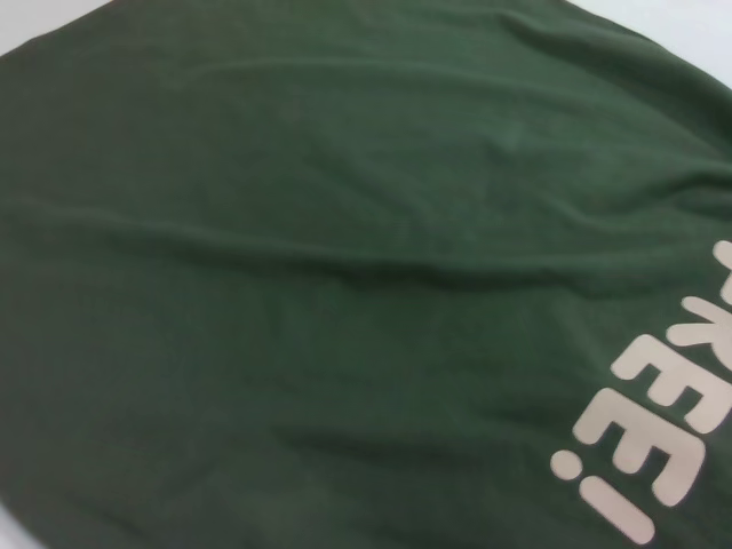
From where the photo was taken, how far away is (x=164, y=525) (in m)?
0.308

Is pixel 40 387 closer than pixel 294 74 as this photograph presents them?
Yes

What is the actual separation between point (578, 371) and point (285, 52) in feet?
1.021

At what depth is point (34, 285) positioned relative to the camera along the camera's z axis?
0.389m

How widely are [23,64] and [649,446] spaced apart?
0.479 meters

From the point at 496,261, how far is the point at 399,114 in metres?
0.138

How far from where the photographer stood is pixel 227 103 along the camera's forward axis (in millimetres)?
476

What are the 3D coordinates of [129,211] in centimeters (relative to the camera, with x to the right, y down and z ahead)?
(-13.7, -4.1, 42.0)

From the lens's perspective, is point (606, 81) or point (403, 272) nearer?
point (403, 272)

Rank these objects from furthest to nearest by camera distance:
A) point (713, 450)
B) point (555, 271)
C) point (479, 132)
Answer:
point (479, 132), point (555, 271), point (713, 450)

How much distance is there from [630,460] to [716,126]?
236 mm

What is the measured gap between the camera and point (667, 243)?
0.380 m

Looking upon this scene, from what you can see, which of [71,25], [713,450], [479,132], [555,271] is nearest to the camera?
[713,450]

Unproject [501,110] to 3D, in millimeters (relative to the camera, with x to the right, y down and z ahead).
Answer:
(94, -111, 460)

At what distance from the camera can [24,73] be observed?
1.649 ft

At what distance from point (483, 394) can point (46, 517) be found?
0.207 meters

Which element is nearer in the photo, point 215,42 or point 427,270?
point 427,270

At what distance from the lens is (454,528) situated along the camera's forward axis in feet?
0.974

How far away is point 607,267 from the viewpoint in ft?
1.225

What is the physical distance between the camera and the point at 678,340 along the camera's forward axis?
35.4cm

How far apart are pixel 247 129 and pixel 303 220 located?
9.0cm

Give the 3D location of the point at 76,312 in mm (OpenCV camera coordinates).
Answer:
(-152, 18, 377)

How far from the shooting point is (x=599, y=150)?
0.426 metres
